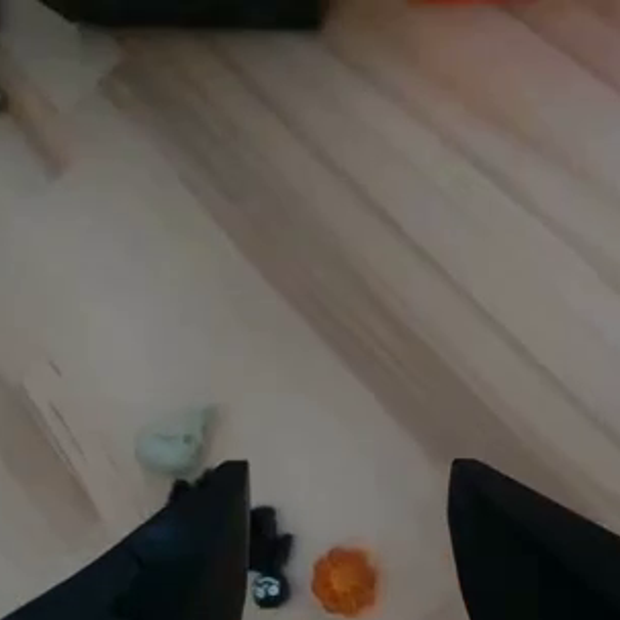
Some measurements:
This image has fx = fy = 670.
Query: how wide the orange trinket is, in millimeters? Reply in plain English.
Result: A grasp on the orange trinket requires a jaw opening of about 23 mm.
